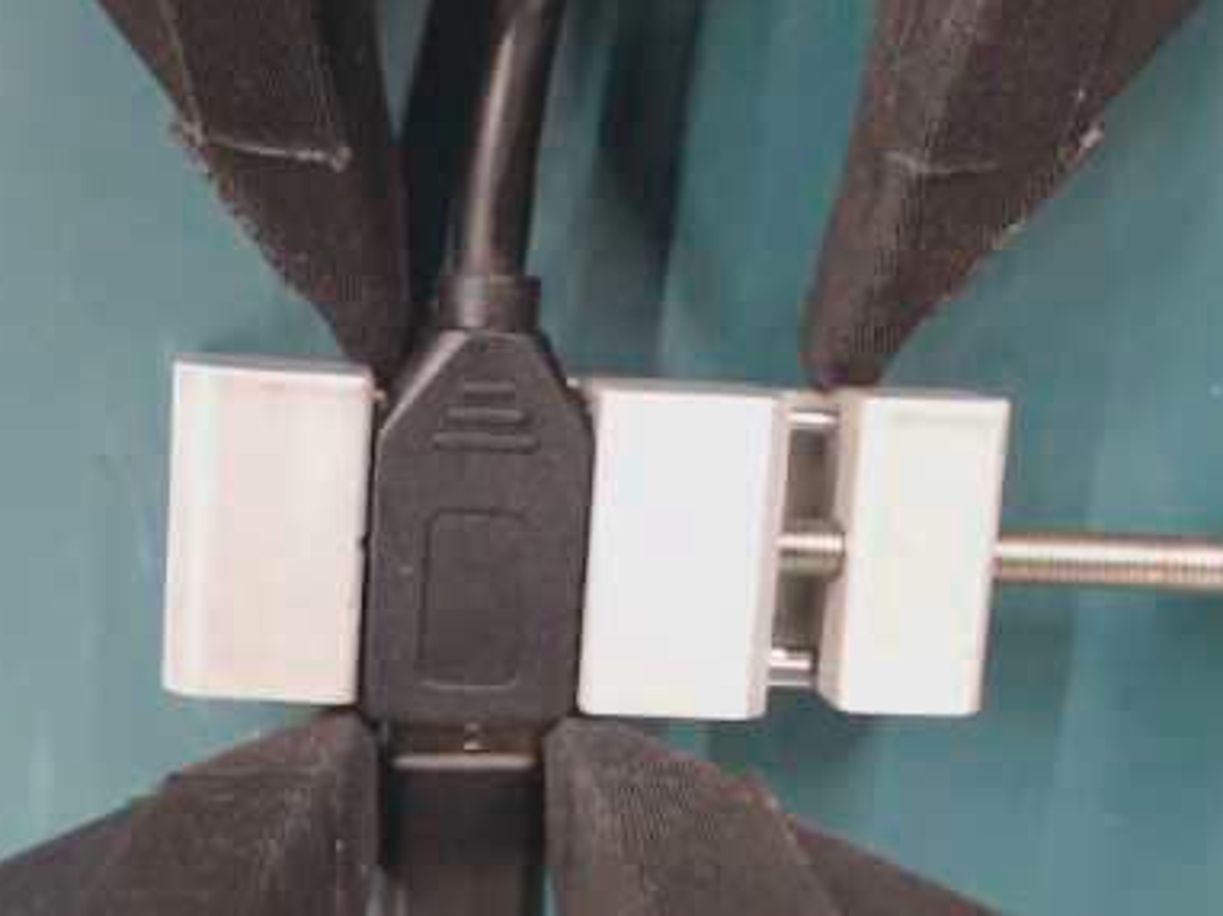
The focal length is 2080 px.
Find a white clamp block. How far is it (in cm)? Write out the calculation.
Pixel: (267, 430)
Endpoints: (255, 697), (275, 364)
Apparent size = sqrt((275 - 255)^2 + (697 - 364)^2) = 334 px
Real size: about 2.7 cm
Distance from the camera = focal length * real size / apparent size = 2080 * 2.7 / 334 = 16.8 cm
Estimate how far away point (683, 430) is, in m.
0.17
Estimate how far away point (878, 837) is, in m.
0.19
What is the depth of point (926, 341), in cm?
18.7
